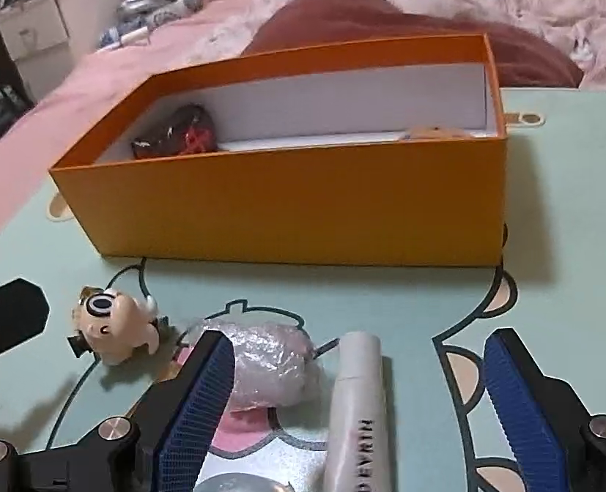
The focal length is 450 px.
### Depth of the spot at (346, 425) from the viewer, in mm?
~139mm

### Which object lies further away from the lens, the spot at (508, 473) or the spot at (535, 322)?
the spot at (535, 322)

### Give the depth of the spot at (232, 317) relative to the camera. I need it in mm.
~209mm

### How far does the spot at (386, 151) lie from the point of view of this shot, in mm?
~162mm

